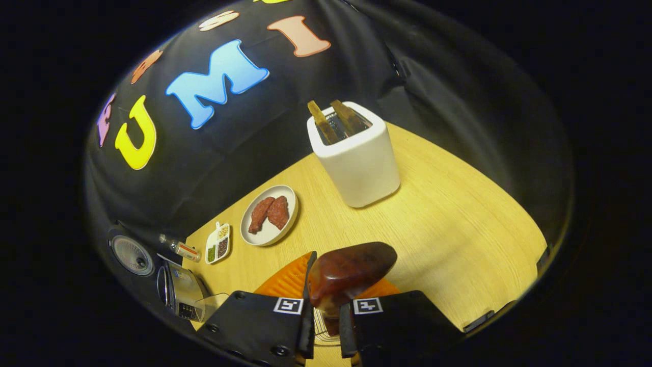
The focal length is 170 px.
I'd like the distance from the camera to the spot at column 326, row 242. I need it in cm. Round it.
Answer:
approximately 30 cm
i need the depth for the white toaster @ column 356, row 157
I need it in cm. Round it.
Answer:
approximately 22 cm
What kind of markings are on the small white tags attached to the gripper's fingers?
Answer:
Black square marker patterns
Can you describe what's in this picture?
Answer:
A gripper holds a shiny dark reddish-brown object over a light wooden table with a white toaster, a plate of reddish-brown food and a small sectioned dish, in front of a black backdrop with colourful letters.
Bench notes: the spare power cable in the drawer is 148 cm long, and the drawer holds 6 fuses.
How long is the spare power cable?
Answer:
148 cm
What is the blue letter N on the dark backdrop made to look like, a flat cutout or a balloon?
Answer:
It's an M, not an N; a flat cutout
